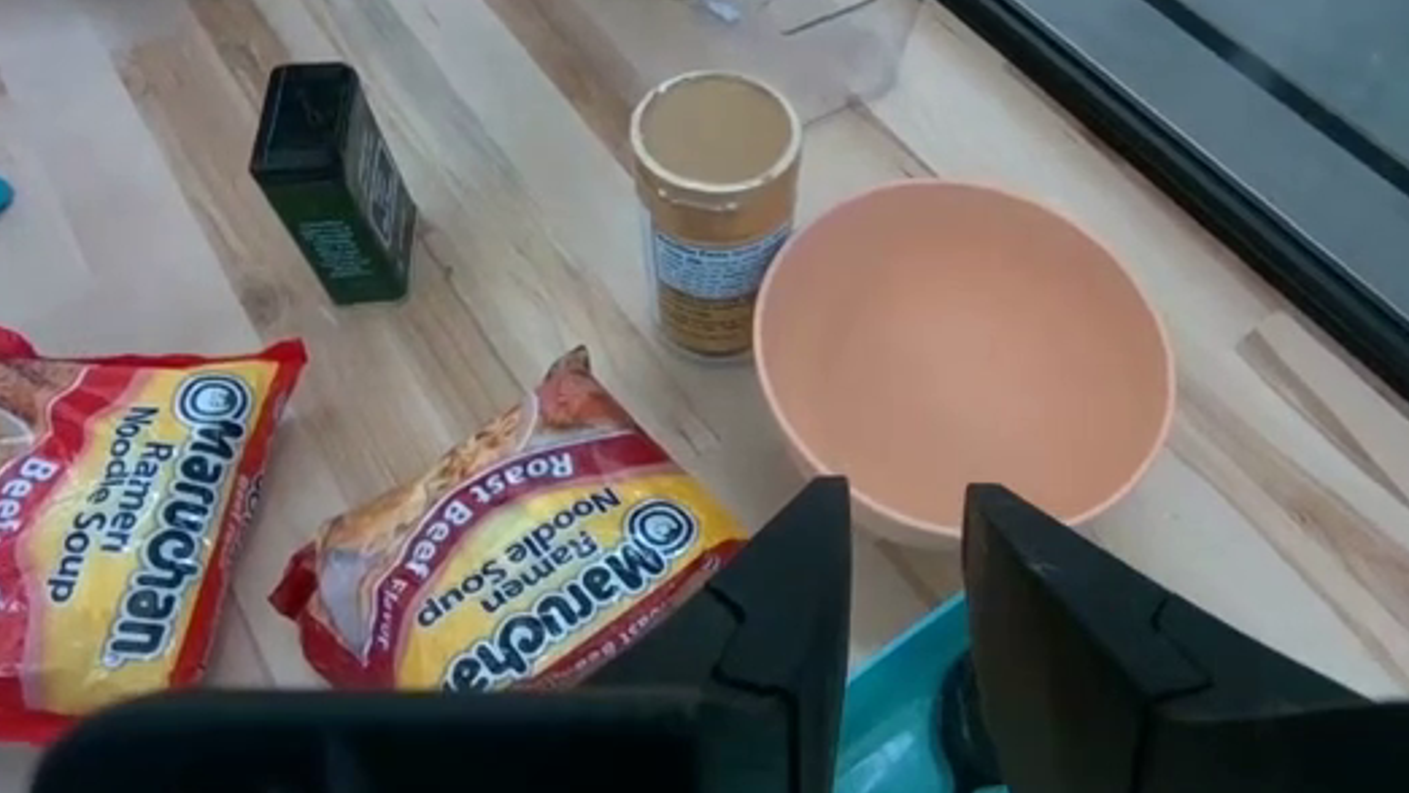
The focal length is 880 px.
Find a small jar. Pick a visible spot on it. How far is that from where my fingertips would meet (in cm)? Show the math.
Where the fingertips would meet: pixel (914, 516), depth ≈ 10.9 cm
Small jar: pixel (716, 209), depth ≈ 28.9 cm
Ahead = object depth - fingertip depth = 28.9 - 10.9 = 18.0 cm
Right of the fingertips ≈ -4.8 cm
Down from the fingertips ≈ -7.0 cm
Distance = √(ahead² + right² + down²) = √(18.0² + (-4.8)² + (-7.0)²) = 19.9 cm
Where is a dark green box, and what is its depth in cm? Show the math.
Location: (336, 179)
Edges: (279, 66), (381, 300)
Apparent size = √((381 - 279)² + (300 - 66)²) = 255 px
True size ≈ 9.7 cm
Distance from the camera = focal length · true size / apparent size = 880 · 9.7 / 255 = 33.5 cm
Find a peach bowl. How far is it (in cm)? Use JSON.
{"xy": [962, 354], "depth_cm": 37.2}
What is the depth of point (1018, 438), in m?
0.355
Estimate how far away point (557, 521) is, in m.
0.280
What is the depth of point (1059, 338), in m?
0.353
